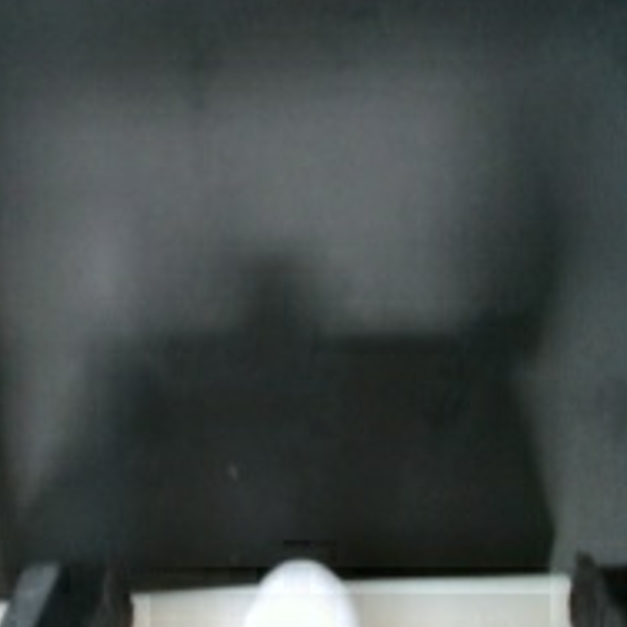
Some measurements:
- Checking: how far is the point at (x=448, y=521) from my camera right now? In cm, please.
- ~10.4 centimeters.
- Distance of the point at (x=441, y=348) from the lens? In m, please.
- ~0.093 meters.
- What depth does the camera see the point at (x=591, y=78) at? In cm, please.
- ~8.1 centimeters.
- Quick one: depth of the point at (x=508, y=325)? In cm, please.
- ~9.2 centimeters.
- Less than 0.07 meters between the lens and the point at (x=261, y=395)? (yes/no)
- No.
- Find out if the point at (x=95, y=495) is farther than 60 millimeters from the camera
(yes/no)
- Yes.
